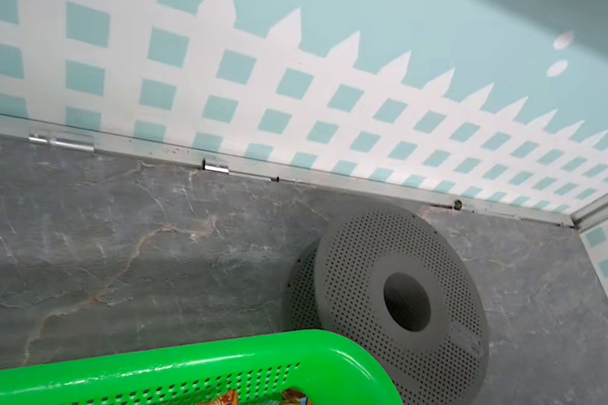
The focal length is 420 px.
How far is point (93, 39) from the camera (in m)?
0.33
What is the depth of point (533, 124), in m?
0.52
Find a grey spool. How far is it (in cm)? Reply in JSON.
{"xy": [380, 285], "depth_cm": 37.7}
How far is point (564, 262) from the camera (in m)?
0.67
